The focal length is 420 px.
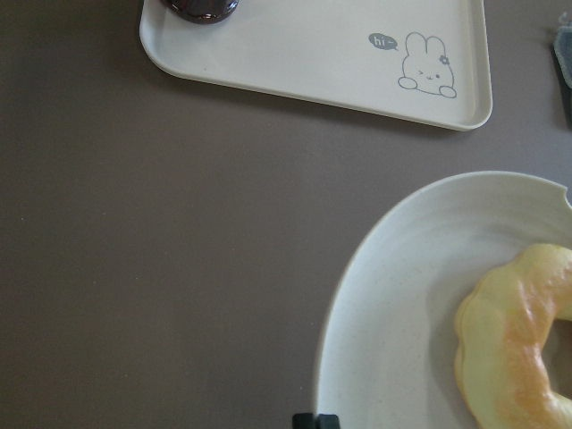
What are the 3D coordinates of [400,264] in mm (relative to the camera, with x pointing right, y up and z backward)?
(51, -21, -185)

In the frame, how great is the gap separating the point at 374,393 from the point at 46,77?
294 millimetres

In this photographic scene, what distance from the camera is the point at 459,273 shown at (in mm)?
200

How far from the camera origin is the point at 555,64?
0.435m

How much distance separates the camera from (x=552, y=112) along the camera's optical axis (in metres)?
0.416

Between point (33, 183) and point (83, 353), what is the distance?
11.5cm

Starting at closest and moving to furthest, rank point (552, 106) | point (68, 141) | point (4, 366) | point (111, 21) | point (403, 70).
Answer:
point (4, 366), point (68, 141), point (111, 21), point (403, 70), point (552, 106)

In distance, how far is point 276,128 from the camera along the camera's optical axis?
330mm

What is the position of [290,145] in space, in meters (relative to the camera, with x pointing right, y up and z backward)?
(0.004, 0.057, -0.330)

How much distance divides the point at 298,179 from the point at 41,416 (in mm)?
228

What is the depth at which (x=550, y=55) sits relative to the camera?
1.431ft

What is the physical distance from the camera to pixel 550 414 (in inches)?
6.77

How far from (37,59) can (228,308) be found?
0.729 ft

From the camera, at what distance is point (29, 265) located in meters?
0.261

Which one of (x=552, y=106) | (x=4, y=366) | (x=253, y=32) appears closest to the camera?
(x=4, y=366)

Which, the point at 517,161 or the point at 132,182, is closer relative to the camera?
the point at 132,182

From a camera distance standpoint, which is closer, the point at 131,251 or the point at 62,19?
the point at 131,251

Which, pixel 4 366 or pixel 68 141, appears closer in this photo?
pixel 4 366

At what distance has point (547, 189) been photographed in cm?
19.9

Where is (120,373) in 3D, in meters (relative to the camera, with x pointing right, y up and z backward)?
(-0.104, -0.098, -0.260)

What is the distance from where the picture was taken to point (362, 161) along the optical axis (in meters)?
0.344

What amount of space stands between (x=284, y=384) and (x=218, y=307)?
0.069 meters

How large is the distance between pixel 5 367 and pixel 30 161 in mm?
130
